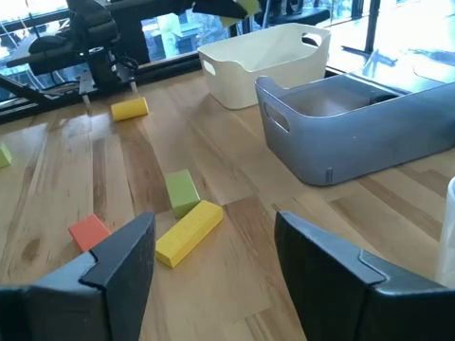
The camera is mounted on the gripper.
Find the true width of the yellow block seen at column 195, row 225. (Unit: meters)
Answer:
0.026 m.
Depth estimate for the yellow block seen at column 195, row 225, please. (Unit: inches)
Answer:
11.1 in.
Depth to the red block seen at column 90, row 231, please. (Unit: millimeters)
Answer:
298 mm.
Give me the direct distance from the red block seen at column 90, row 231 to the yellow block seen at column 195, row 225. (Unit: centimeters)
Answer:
10.4 cm.
